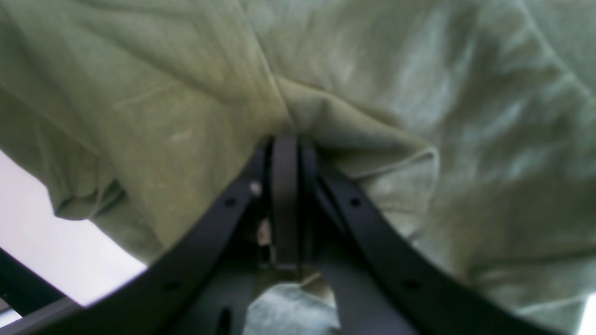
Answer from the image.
Estimate depth: the spot at [497, 285].
1: 1 cm
2: 6 cm
3: 3 cm
4: 11 cm
4
Would you say the spot at [200, 246] or the spot at [86, 15] is farther from the camera?
1: the spot at [200, 246]
2: the spot at [86, 15]
2
Checking: how far is the spot at [80, 206] from my camera right now?
1: 36 cm
2: 24 cm
3: 16 cm
4: 10 cm
3
Could you work out the distance between the spot at [80, 206] and the spot at [200, 246]?
1: 5 cm
2: 3 cm
3: 8 cm
4: 13 cm
4
Need depth of the spot at [383, 93] from the camera.
1: 23 cm
2: 5 cm
3: 11 cm
3
need distance the spot at [497, 285] to the spot at [233, 94]
1: 12 cm
2: 18 cm
1
Range to the spot at [401, 119]?
1: 11 cm
2: 20 cm
3: 6 cm
1
At what distance from the camera does the spot at [233, 94] appear?
1: 12 cm
2: 25 cm
1
